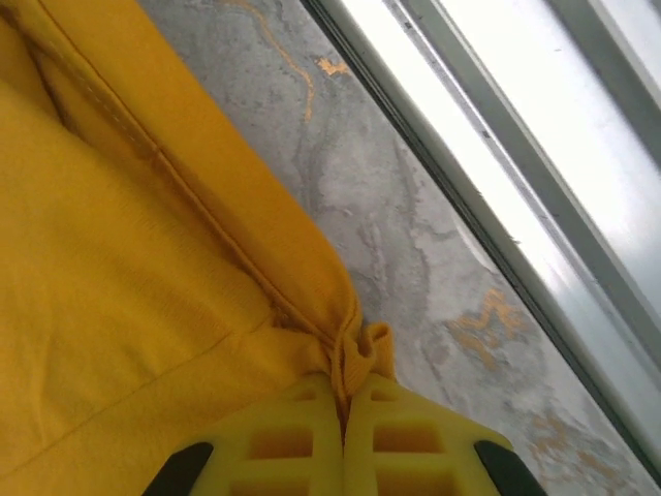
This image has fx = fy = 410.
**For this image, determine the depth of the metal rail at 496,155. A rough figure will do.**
I'd estimate 96 mm.

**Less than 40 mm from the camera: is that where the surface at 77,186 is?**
No

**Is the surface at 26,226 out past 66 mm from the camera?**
Yes

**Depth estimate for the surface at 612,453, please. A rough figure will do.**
103 mm from the camera.

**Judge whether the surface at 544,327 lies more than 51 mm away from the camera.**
Yes

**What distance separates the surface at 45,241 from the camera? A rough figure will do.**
About 90 mm from the camera.

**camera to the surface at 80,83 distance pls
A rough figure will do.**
I'd estimate 90 mm.

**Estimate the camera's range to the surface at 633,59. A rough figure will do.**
94 mm.

